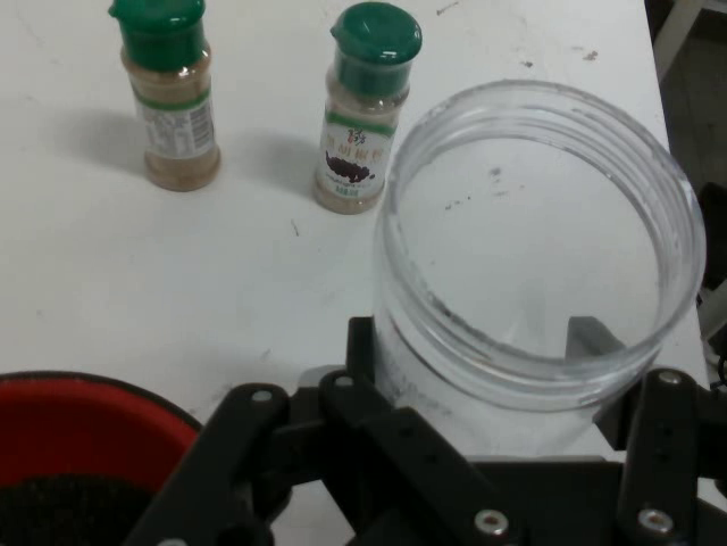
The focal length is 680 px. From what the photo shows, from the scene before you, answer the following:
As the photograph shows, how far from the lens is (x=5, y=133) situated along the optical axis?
362 millimetres

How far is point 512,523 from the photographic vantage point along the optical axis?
0.302 feet

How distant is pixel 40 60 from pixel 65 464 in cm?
25.1

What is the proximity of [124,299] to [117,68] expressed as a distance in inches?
6.15

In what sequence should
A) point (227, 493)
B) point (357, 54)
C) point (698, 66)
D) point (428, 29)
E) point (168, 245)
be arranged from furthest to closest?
point (698, 66), point (428, 29), point (168, 245), point (357, 54), point (227, 493)

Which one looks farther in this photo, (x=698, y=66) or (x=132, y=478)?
(x=698, y=66)

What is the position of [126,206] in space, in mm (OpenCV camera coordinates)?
(-118, -33, 345)

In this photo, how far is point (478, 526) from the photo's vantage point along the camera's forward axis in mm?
92

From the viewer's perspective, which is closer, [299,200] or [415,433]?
[415,433]

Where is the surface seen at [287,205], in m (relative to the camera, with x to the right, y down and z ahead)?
(-0.040, -0.035, 0.357)

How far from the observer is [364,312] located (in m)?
0.326

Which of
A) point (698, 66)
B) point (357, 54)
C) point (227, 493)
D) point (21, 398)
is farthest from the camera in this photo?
point (698, 66)

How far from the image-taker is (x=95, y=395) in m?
0.228

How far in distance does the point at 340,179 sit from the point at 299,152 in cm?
5.0

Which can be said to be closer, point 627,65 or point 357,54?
point 357,54

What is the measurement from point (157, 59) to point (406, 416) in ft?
0.729

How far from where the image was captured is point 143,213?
13.53 inches

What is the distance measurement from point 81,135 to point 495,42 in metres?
0.261

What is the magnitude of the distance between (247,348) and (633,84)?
302 millimetres

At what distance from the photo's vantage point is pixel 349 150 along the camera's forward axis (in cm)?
32.1

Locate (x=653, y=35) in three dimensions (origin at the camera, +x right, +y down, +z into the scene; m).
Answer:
(0.479, -0.392, 1.149)

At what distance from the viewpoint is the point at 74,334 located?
30.4cm

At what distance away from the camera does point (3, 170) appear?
34.9cm
